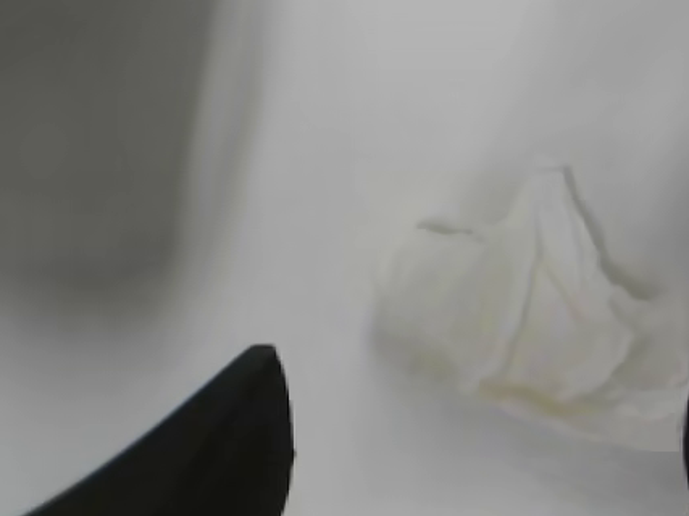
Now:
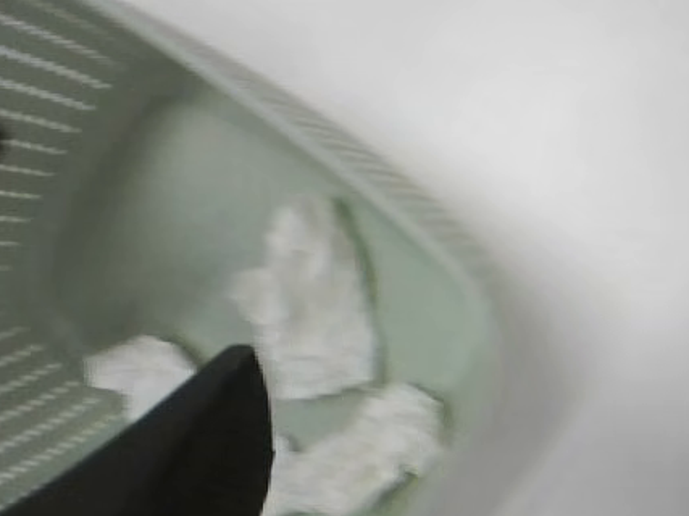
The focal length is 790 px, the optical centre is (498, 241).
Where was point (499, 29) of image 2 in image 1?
out of view
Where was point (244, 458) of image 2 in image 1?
on the gripper
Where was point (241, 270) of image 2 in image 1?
out of view
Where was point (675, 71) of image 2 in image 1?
out of view
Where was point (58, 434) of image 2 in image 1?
out of view
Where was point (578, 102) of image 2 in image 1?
out of view
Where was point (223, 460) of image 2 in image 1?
on the gripper
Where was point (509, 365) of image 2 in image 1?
out of view
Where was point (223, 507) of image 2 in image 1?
on the gripper
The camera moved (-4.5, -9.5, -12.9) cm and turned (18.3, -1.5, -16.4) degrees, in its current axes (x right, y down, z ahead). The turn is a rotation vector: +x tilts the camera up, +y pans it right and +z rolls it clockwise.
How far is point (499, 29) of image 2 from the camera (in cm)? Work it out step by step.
Same point in image 1: out of view, so can't triangulate
Depth by eye ~ 29.0 cm
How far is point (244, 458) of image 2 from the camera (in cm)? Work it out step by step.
Same point in image 1: it moves with the camera, so can't triangulate
Depth by eye ~ 11.0 cm
